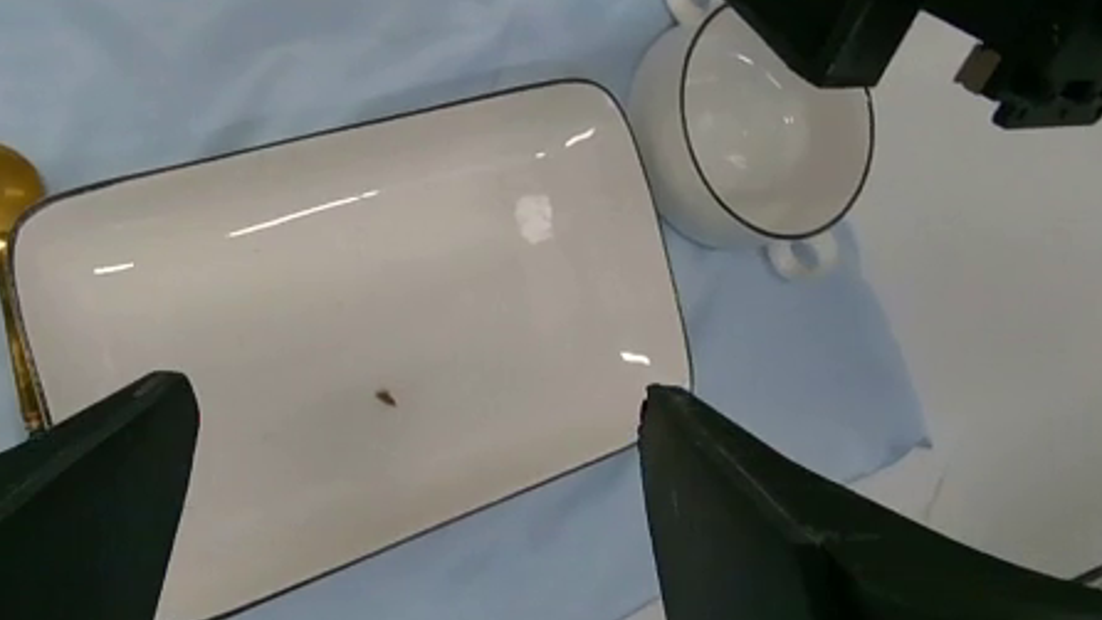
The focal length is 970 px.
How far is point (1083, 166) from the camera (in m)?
0.578
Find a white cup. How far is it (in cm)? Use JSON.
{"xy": [754, 154], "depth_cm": 45.2}
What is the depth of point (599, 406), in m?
0.406
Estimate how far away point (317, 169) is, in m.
0.365
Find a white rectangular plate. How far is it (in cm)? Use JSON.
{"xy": [413, 310], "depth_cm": 38.4}
